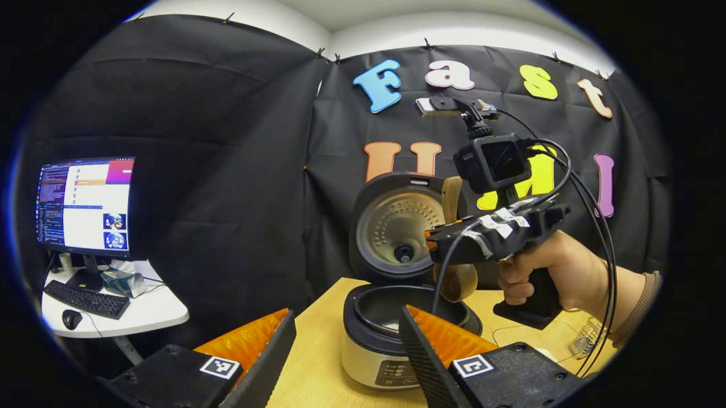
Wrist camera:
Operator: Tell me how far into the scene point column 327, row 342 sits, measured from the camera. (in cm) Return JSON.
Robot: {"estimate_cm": 37.3}
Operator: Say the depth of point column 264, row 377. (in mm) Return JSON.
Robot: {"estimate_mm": 61}
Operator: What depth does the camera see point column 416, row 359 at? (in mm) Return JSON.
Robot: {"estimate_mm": 89}
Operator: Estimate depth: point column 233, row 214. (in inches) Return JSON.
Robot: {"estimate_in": 28.6}
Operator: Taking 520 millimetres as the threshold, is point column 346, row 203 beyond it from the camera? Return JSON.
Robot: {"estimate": true}
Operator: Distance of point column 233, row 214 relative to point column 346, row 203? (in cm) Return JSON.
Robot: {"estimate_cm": 45.9}
